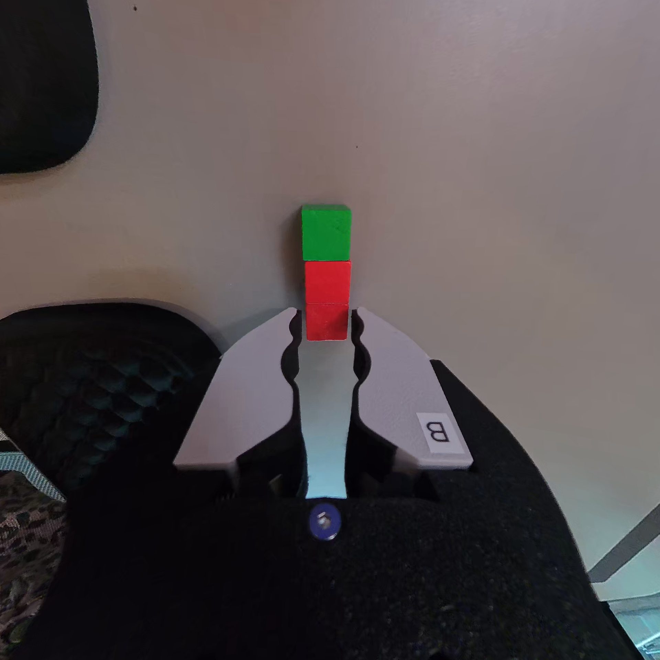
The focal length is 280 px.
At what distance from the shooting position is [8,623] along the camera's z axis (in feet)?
0.864

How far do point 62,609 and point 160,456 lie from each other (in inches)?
1.01

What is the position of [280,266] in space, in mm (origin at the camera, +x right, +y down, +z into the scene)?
(-25, -32, 140)

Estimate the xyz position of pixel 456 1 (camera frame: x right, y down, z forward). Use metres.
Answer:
(0.044, -0.114, 0.096)

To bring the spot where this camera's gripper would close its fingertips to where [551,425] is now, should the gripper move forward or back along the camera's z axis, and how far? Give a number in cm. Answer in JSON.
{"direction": "forward", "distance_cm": 7.6}

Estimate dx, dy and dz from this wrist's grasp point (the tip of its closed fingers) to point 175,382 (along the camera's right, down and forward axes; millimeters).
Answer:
(-80, 36, 2)

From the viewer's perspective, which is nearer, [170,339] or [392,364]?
[392,364]

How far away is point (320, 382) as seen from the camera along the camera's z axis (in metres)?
0.181

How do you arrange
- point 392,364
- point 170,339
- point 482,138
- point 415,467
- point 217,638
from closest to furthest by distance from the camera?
point 217,638 < point 415,467 < point 392,364 < point 482,138 < point 170,339

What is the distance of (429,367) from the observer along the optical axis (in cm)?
9.2

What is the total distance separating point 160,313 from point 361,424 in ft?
0.402

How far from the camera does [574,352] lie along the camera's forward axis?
183 mm

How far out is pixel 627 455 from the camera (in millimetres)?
250

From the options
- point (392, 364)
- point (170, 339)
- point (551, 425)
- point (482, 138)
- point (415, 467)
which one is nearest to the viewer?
point (415, 467)

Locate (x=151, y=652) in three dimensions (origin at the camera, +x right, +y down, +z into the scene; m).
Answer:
(-0.024, 0.043, 0.037)

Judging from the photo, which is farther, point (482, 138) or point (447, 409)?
point (482, 138)

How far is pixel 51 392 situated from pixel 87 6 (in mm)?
161

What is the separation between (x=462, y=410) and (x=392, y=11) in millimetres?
135

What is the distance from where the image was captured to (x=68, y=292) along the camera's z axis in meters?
0.138

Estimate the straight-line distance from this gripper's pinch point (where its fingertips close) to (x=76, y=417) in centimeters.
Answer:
14.9

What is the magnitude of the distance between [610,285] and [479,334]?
0.075m

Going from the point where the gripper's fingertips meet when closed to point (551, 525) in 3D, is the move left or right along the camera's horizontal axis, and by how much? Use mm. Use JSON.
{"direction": "right", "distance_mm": 44}

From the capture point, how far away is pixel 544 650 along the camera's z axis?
3.7 centimetres

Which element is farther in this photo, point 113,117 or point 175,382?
point 175,382

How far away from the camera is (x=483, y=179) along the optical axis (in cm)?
12.6

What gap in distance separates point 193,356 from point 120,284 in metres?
0.050

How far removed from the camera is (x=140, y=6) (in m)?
0.091
